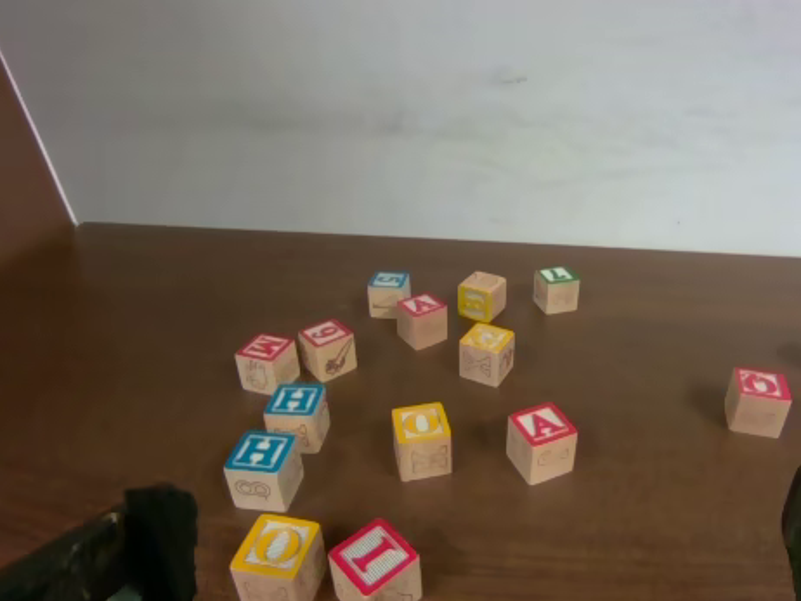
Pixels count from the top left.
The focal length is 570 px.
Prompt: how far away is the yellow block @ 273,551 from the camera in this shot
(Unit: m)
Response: 0.248

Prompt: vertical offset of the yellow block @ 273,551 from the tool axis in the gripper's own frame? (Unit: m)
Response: 0.132 down

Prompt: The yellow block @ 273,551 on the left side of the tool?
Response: yes

